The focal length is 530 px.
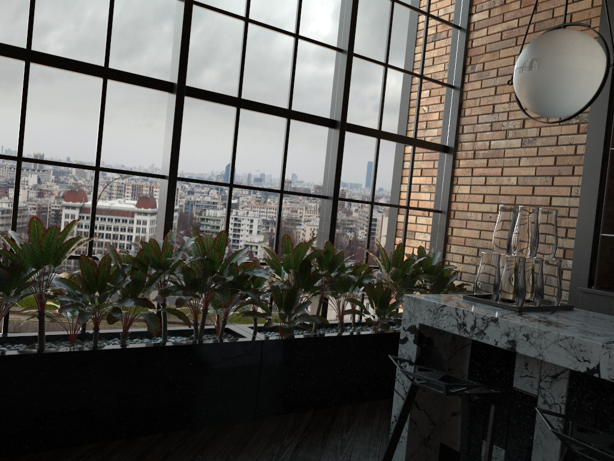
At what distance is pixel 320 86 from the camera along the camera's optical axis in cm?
381

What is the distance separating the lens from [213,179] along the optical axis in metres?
3.40

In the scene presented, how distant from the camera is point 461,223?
14.6ft

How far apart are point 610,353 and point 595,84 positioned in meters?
1.02

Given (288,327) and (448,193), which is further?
(448,193)

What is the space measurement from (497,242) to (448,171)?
7.92 feet

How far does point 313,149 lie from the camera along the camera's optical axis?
3.82m

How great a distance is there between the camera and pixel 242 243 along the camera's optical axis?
3.56 meters

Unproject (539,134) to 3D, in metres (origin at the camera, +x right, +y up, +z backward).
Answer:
(1.71, 0.71, -3.91)

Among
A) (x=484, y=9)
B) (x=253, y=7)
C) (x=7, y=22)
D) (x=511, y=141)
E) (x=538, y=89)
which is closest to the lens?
(x=538, y=89)

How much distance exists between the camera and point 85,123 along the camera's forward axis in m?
2.95

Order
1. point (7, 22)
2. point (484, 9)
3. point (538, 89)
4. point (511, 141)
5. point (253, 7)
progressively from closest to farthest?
point (538, 89), point (7, 22), point (253, 7), point (511, 141), point (484, 9)

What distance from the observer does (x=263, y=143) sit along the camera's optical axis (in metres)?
3.59

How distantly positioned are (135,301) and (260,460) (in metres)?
0.97

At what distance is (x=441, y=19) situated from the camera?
174 inches

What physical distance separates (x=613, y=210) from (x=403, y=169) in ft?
5.00

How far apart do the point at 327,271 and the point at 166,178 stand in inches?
45.7

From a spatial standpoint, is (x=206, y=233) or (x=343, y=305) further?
(x=343, y=305)

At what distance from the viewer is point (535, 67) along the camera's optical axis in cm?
201

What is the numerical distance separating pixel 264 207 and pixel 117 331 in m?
1.26

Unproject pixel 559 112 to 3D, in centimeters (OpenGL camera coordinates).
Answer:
(98, 46, -207)

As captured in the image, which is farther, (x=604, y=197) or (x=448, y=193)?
(x=448, y=193)

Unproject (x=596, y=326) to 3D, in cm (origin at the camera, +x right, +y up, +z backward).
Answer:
(104, -34, -190)
